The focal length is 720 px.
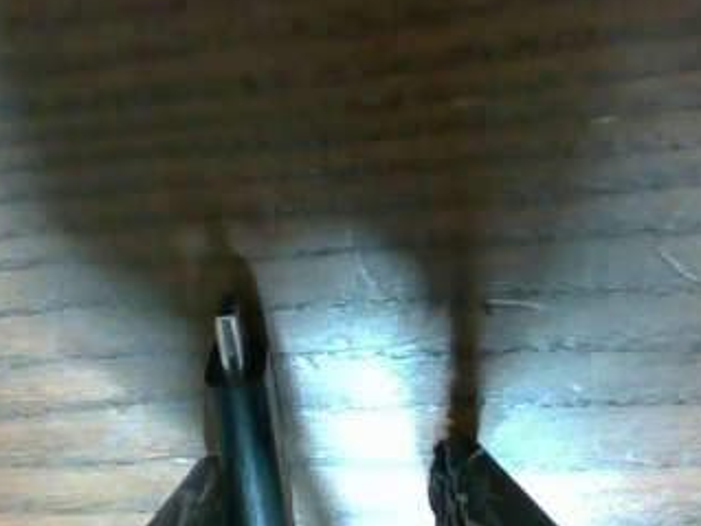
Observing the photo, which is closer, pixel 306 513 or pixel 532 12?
pixel 532 12

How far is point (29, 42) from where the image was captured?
0.063 meters

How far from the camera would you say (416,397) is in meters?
0.089

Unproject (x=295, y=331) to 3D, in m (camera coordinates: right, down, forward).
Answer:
(-0.006, 0.008, 0.083)

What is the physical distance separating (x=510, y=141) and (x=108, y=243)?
0.043m

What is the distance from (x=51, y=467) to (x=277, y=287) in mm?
46

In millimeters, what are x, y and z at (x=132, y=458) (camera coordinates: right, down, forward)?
(-30, 27, 96)

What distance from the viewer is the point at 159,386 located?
8.8 cm

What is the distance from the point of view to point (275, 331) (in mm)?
83

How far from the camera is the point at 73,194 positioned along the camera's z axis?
7.3cm

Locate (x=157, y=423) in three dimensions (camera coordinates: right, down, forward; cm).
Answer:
(-2.5, 2.1, 9.2)

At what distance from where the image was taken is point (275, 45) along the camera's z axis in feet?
0.209

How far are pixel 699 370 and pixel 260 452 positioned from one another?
2.11 inches

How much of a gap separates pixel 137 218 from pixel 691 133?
0.055 m

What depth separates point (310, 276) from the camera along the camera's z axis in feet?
0.257

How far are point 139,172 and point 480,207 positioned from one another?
0.114 ft

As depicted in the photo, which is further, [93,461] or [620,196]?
[93,461]

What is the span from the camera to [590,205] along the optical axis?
7.3 centimetres

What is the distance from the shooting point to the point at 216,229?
7.5cm

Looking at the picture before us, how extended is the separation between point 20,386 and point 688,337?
8.1 centimetres

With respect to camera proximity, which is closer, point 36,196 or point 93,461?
point 36,196
